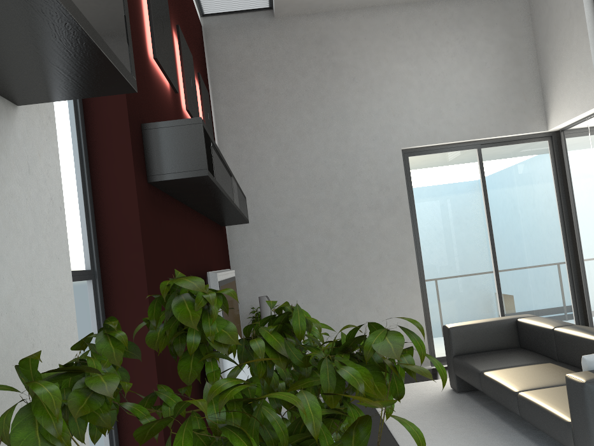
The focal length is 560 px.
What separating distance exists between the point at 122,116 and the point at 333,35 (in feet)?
16.2

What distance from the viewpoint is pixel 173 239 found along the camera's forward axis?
11.0 feet

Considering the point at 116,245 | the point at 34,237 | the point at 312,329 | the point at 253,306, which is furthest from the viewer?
the point at 253,306

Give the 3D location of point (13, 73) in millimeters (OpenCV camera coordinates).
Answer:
(-615, -323, 1231)

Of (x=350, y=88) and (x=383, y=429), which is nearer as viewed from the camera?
(x=383, y=429)

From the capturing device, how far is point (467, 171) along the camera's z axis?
7063 millimetres

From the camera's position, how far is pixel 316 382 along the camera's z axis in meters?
0.94

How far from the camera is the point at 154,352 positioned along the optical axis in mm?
2540

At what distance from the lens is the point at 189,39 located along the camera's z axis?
547 cm

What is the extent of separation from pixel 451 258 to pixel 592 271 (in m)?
1.63

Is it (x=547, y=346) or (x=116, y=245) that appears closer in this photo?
(x=116, y=245)

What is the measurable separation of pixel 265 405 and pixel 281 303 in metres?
6.16

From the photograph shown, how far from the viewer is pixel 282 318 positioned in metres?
1.02

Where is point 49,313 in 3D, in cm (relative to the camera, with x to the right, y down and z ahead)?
(-65, 24, 148)

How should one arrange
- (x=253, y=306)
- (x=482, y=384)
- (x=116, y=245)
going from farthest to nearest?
1. (x=253, y=306)
2. (x=482, y=384)
3. (x=116, y=245)

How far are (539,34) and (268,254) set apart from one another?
4271mm

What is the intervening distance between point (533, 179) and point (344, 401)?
6781mm

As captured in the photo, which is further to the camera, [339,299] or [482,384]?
[339,299]

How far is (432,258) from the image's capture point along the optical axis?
6.98m

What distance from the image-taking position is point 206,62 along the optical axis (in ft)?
22.8

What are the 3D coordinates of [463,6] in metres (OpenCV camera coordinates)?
(2.08, -2.71, 7.10)

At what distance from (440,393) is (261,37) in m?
4.61

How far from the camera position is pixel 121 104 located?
2614mm
